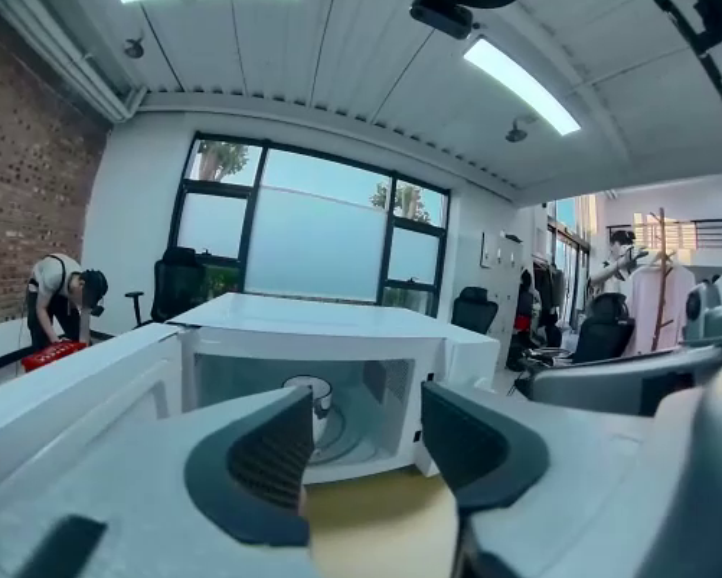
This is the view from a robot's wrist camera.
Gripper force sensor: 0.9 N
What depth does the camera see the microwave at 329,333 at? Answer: I'd say 0.8ft.
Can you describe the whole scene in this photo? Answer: A gripper with two dark, ridged fingertips faces an open white appliance with a cup inside, in a bright room with large windows and a brick wall. Several black office chairs stand around, and clothes hang on the right. On the left, a person wearing a dark cap bends over something red.
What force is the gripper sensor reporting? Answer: 0.9 N
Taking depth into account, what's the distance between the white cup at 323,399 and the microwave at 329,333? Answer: Straight line: 0.4ft.
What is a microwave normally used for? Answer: Heating food and drinks.
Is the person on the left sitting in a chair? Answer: No, they are bending over.
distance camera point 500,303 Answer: The depth is 8.2ft.
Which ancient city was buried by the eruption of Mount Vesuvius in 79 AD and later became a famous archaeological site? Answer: The Roman city of Pompeii was buried by that eruption.
